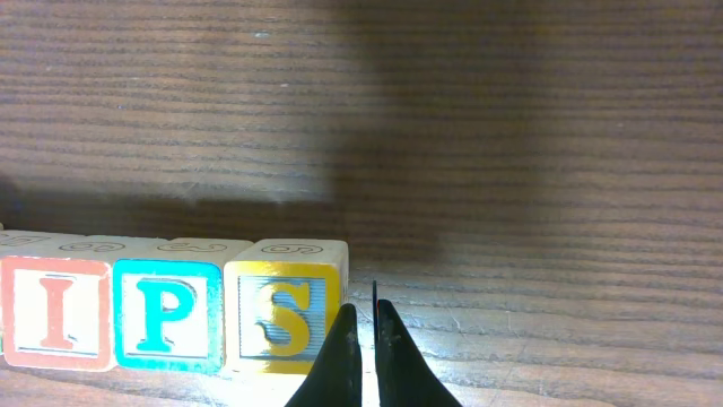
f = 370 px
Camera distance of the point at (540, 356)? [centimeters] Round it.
Depth: 12 cm.

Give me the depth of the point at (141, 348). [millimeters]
I'd estimate 95 mm.

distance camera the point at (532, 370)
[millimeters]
The depth is 122 mm.

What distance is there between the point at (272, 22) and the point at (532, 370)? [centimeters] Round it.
They're about 14 cm apart.

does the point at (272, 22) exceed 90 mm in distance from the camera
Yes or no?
Yes.

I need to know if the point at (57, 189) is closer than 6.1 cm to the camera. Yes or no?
No.

